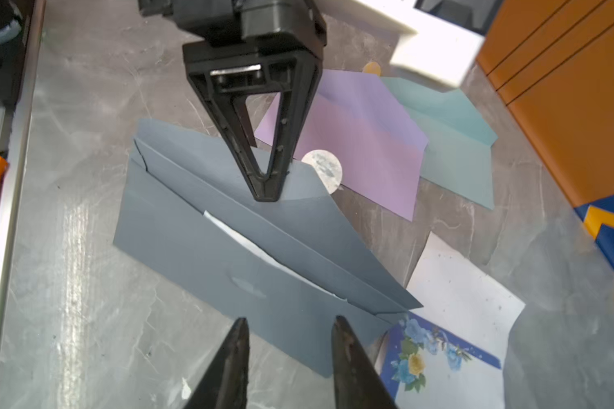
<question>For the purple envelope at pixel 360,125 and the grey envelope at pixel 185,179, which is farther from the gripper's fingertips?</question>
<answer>purple envelope</answer>
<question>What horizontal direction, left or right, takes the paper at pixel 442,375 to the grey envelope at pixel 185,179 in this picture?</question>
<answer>left</answer>
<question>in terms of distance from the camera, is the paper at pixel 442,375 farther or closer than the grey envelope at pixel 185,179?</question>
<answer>farther</answer>
